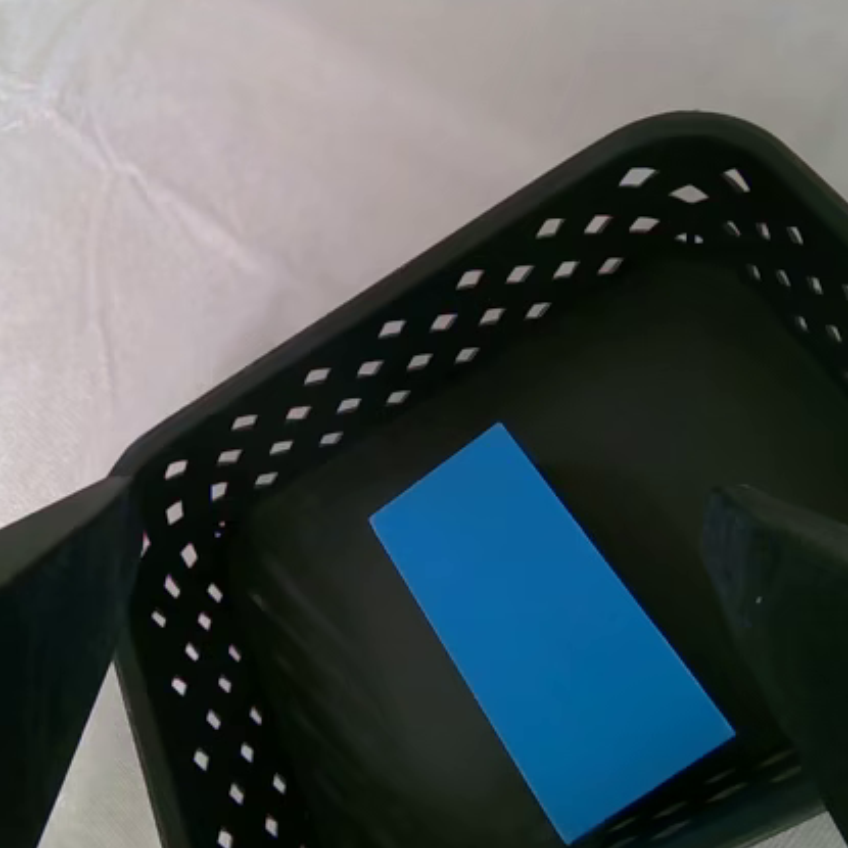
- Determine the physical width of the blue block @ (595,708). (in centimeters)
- 4.1cm.
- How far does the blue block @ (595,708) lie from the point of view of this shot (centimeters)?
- 16.9cm.
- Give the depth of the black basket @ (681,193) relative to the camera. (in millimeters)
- 198mm.
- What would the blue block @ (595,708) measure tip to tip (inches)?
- 3.3in.
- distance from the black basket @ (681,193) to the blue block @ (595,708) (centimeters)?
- 12.5cm.
